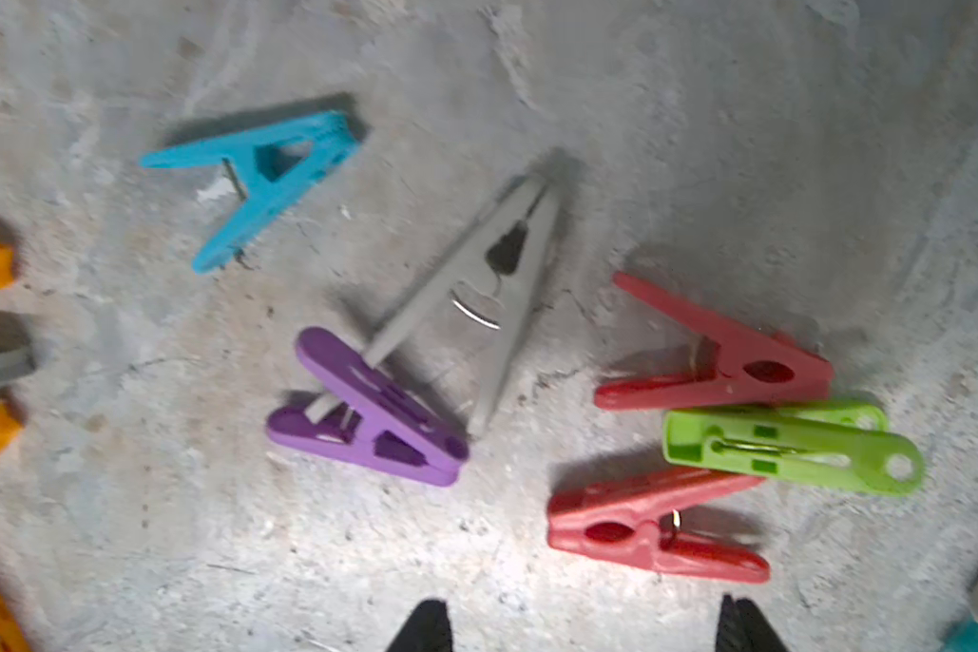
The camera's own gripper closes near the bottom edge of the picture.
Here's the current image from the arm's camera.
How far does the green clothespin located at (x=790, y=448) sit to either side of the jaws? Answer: Roughly 51mm right for the green clothespin located at (x=790, y=448).
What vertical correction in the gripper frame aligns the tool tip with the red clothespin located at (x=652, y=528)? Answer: For the arm to point straight at the red clothespin located at (x=652, y=528), its up/down shift in the end effector's frame is 34mm down.
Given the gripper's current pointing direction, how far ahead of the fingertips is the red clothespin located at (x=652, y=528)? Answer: Approx. 51mm.
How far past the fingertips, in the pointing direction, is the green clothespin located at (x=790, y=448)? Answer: Still 53mm.
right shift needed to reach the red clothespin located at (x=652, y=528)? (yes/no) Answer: yes
